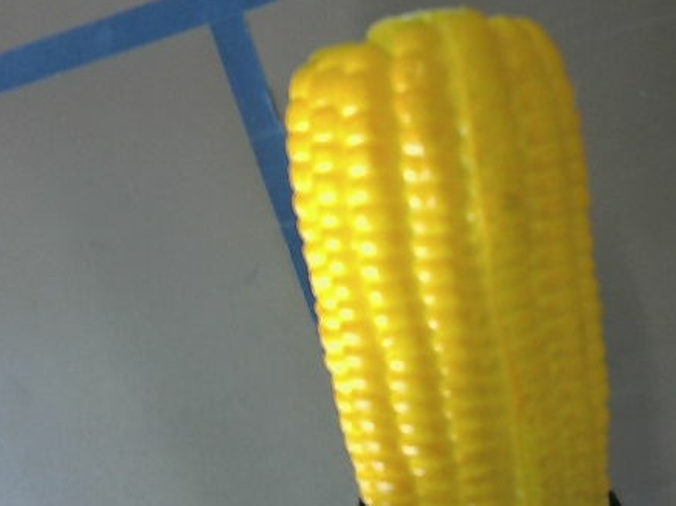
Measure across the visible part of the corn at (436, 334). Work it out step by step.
True size ≈ 4.6 cm
Opposite edges: (325, 345), (600, 318)
Size in the image = √((600 − 325)² + (345 − 318)²) = 276 px
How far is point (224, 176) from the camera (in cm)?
19.9
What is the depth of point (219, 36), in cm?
19.0
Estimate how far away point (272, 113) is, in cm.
19.5
